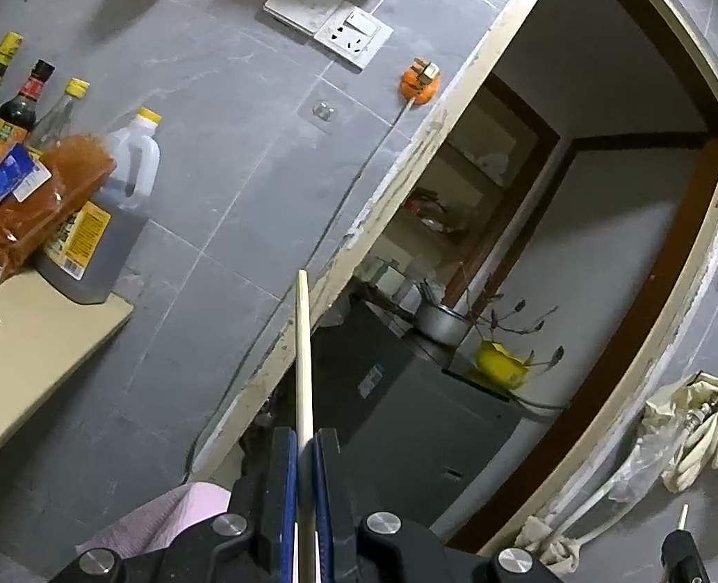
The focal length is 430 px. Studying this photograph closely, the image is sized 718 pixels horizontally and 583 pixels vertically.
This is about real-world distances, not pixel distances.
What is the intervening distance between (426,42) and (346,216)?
0.301 metres

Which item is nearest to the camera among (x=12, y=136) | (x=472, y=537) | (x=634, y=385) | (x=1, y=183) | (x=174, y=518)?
(x=174, y=518)

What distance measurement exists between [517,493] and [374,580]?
1.029 m

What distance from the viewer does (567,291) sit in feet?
4.722

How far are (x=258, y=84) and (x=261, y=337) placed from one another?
366mm

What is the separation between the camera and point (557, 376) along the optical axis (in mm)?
1261

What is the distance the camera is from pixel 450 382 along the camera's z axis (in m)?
1.128

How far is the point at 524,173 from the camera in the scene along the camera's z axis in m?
1.953

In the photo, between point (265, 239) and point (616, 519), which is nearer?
point (265, 239)

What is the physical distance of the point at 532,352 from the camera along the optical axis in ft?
4.397

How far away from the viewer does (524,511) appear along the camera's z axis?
86.0 centimetres

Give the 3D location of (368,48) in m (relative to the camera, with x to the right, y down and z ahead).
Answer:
(0.023, -0.348, 0.542)

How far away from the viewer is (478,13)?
1.865 feet

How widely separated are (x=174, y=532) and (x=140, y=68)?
574 mm

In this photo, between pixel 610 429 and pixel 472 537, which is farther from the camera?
pixel 472 537

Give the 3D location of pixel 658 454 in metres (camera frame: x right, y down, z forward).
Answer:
(0.624, 0.305, 0.667)

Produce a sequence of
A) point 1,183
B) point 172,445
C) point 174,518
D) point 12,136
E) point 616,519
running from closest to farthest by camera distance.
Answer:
1. point 174,518
2. point 1,183
3. point 12,136
4. point 172,445
5. point 616,519

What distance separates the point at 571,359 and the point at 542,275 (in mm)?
468

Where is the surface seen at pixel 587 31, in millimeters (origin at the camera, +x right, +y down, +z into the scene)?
(877, -974, 1207)

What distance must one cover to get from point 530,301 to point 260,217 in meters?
1.323

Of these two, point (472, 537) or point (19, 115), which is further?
point (472, 537)

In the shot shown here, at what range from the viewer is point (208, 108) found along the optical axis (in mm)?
523

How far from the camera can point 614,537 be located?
0.728m
